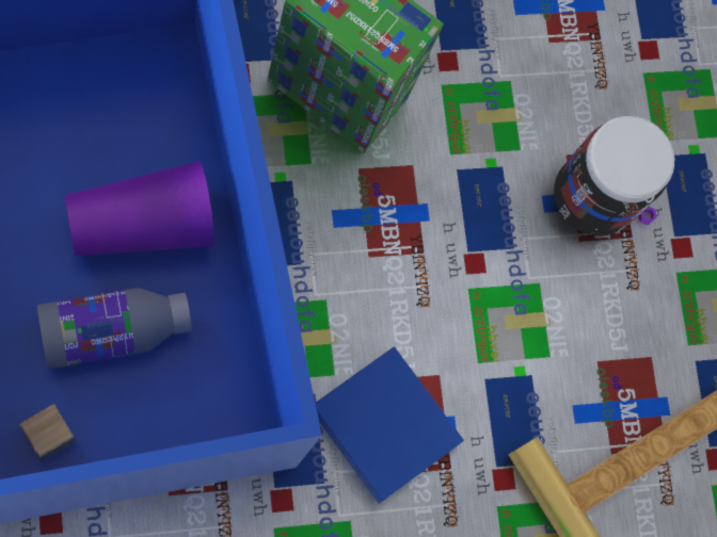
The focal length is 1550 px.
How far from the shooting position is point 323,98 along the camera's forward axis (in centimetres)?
121.1

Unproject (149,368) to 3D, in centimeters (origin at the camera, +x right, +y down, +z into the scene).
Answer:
(-16.0, 7.6, 118.2)

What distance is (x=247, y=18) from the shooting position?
4.160ft

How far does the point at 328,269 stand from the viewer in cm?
122.5

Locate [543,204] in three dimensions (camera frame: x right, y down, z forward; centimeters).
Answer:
(15.0, -5.2, 126.4)

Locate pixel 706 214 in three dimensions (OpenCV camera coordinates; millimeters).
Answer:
(286, -44, 1281)

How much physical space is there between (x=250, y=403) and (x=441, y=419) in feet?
0.48

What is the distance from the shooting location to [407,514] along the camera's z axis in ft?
3.89

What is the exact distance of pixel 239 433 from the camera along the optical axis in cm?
117.9

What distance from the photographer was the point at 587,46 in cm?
130.4

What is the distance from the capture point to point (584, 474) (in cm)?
119.6

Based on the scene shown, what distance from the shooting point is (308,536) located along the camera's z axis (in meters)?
1.17

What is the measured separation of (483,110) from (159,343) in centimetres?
33.4

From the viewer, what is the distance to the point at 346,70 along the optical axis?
1139 mm
